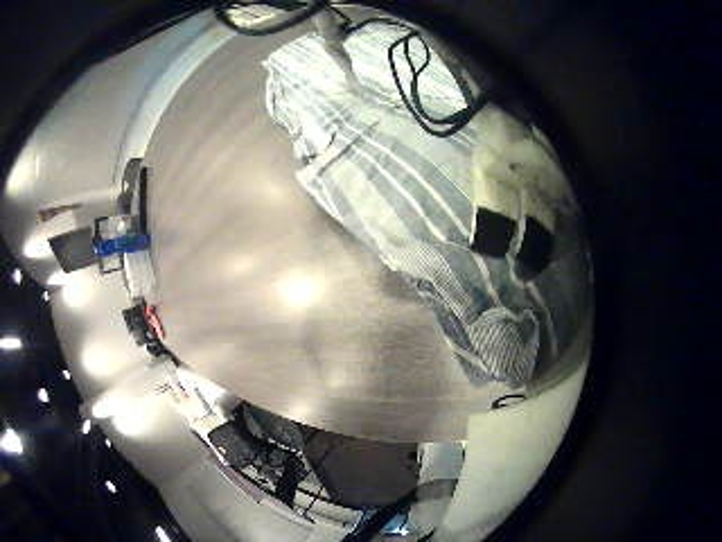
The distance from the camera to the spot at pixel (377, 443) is 1.175m.
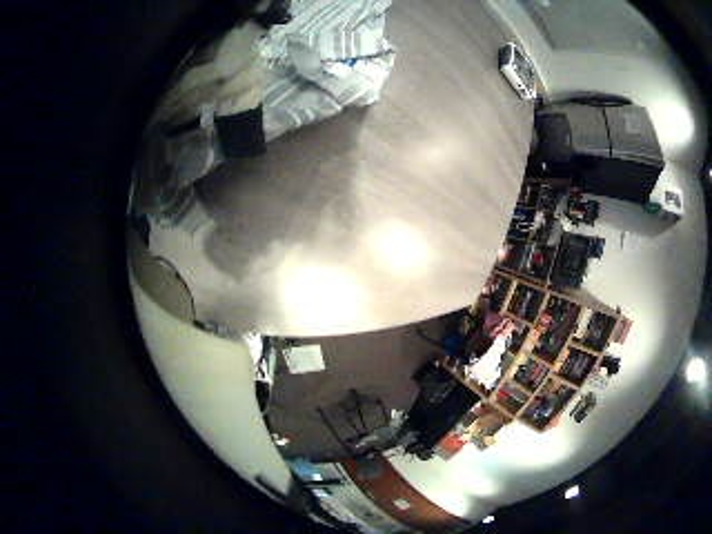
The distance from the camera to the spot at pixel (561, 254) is 1.544m.
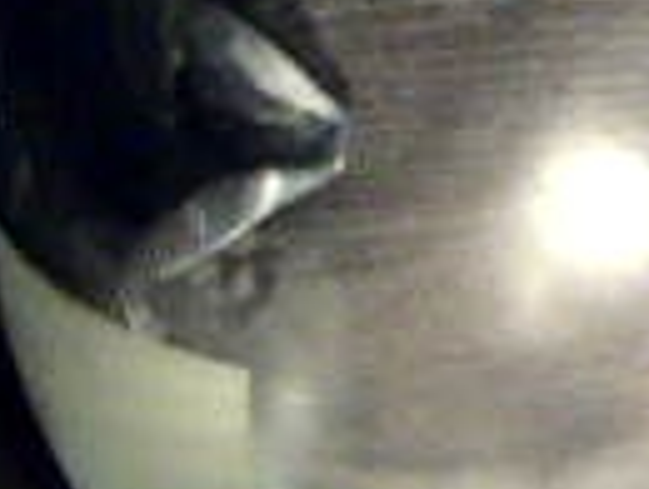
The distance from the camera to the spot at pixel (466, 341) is 0.096m.
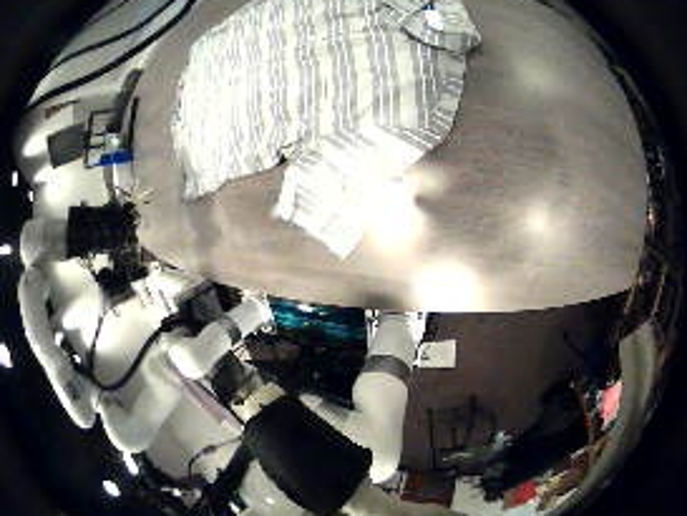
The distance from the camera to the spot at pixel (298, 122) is 0.253m.
